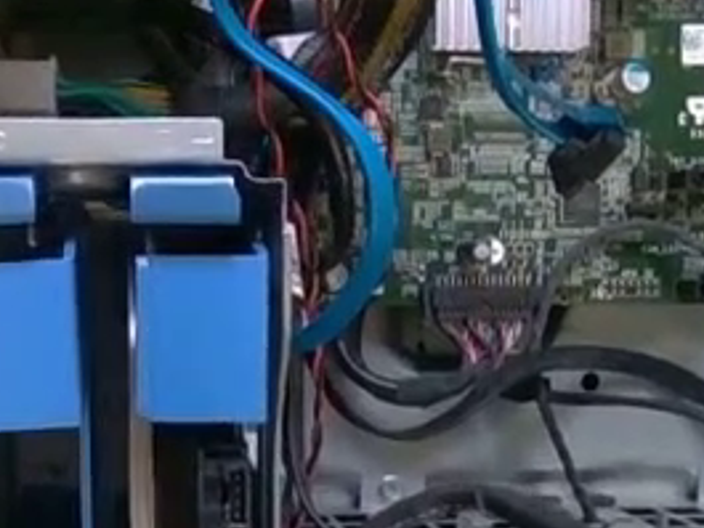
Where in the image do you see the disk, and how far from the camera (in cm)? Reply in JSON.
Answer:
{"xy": [221, 510], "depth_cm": 16.7}

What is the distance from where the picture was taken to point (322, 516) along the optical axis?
30.4 cm

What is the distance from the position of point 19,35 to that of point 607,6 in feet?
0.547

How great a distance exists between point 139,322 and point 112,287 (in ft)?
0.044

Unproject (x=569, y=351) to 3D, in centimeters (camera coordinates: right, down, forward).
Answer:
(6.2, 2.6, 32.2)

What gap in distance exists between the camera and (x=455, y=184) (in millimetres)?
314

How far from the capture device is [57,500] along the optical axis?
0.964ft

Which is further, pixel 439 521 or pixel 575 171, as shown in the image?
pixel 439 521

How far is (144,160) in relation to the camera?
6.33 inches

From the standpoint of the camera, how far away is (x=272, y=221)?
0.549 feet

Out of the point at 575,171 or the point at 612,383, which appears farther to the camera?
the point at 612,383

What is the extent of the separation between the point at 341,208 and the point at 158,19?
0.263 ft

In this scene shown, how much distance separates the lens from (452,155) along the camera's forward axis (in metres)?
0.314

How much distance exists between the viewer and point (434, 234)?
1.026ft

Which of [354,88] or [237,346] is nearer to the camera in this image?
[237,346]

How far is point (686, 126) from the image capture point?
33.1 cm

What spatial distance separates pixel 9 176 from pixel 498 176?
7.29 inches

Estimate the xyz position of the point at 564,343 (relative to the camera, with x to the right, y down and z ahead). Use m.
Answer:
(0.063, 0.025, 0.331)
